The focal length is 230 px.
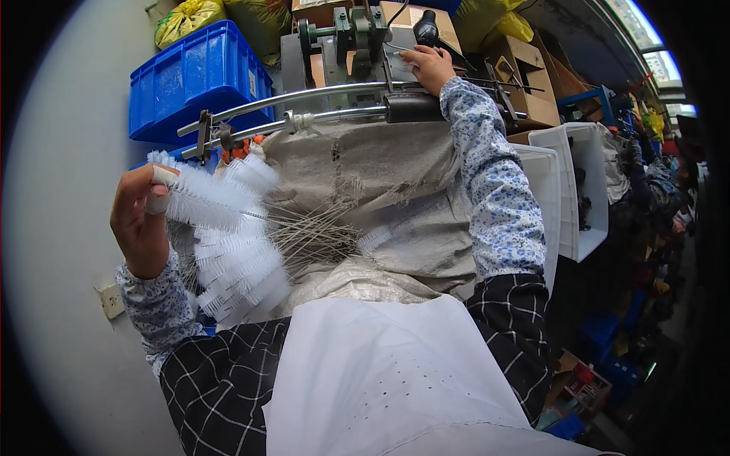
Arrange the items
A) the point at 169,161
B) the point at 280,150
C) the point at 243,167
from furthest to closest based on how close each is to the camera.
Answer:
1. the point at 169,161
2. the point at 280,150
3. the point at 243,167

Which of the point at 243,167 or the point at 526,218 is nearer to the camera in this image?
the point at 526,218

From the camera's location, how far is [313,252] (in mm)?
469

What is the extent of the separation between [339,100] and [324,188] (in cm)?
17.9

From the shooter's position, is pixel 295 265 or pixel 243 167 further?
pixel 295 265

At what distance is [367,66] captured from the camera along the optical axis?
1.174 feet

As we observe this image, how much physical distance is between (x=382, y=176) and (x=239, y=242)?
297 millimetres

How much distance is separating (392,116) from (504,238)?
0.761 ft

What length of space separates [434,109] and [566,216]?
846mm

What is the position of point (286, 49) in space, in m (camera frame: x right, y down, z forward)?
(-0.163, -0.412, 0.390)

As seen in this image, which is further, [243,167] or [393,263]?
[393,263]

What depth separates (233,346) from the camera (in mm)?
242

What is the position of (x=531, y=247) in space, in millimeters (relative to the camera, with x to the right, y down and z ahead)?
(198, 17, 214)

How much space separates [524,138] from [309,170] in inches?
38.28

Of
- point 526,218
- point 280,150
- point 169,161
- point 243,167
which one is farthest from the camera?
point 169,161

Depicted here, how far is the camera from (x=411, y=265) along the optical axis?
458 millimetres

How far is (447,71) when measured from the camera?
285 millimetres

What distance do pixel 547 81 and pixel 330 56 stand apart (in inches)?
49.57

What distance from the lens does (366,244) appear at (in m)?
0.497

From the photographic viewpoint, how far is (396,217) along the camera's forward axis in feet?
1.693

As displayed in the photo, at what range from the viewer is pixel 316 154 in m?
0.425

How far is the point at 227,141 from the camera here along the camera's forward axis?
0.301 metres

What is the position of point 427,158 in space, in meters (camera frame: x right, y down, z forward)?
(0.141, -0.150, 0.447)
